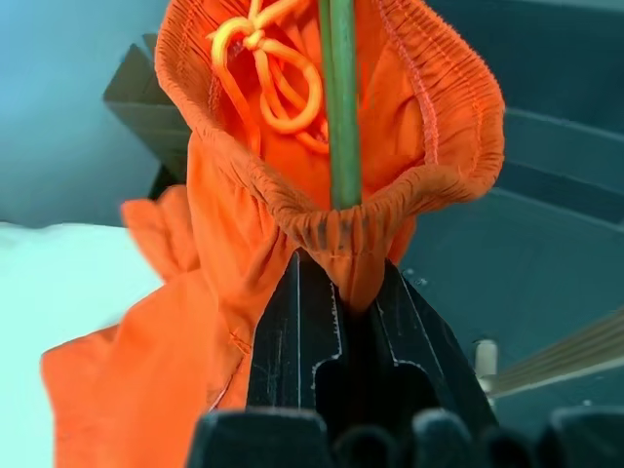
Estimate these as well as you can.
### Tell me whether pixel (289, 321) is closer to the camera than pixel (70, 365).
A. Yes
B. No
A.

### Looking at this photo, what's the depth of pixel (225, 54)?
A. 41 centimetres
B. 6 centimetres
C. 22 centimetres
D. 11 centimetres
D.

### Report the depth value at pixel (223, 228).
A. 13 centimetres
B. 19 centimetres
A.

